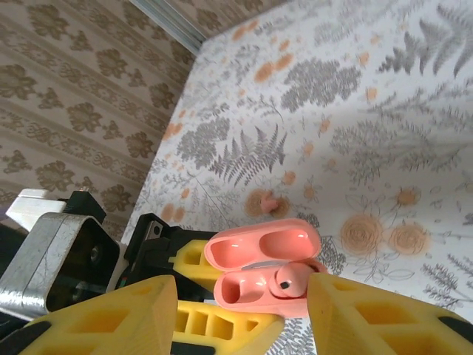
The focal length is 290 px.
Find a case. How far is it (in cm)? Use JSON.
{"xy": [250, 253], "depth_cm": 14.6}
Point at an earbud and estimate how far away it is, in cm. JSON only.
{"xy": [290, 282], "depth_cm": 13.0}
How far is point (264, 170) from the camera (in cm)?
40.2
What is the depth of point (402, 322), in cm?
6.6
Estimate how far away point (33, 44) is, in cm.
56.3
